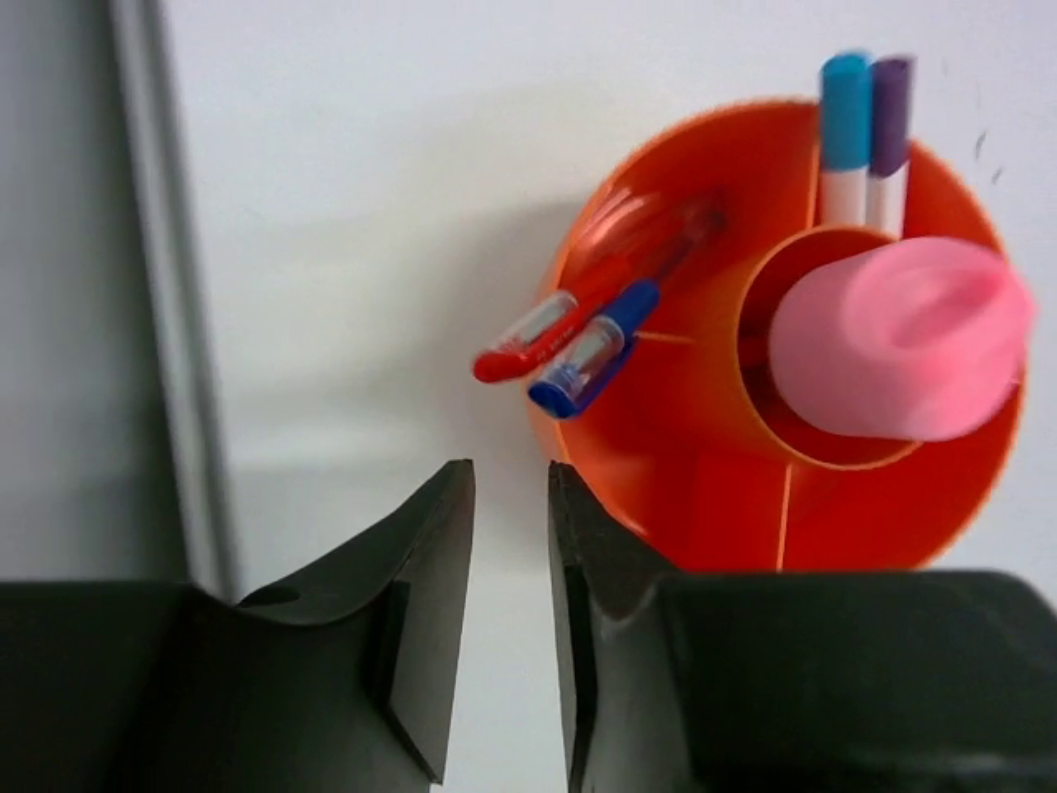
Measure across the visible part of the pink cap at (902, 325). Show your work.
Actual size ≈ 4.0 cm
Opposite edges: (902, 242), (902, 438)
Apparent size = 438 - 242 = 196 px
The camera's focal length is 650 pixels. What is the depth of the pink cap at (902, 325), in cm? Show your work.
Depth = focal length * actual size / apparent size = 650 * 4.0 / 196 = 13.3 cm
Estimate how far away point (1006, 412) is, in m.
0.190
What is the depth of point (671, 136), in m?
0.180
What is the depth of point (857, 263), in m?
0.133
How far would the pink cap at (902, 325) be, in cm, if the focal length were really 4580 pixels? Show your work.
Depth = focal length * actual size / apparent size = 4580 * 4.0 / 196 = 93.5 cm
